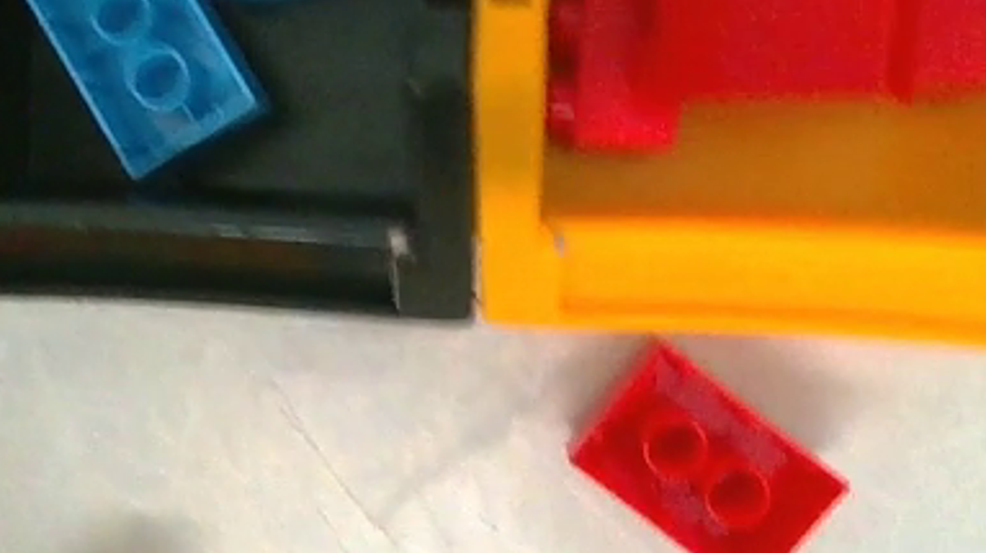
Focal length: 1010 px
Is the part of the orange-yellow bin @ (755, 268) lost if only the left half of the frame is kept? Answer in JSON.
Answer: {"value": "yes"}
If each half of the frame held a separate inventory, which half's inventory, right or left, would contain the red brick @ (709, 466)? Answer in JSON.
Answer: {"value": "right"}
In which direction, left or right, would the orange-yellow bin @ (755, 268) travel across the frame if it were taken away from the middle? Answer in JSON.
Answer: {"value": "right"}
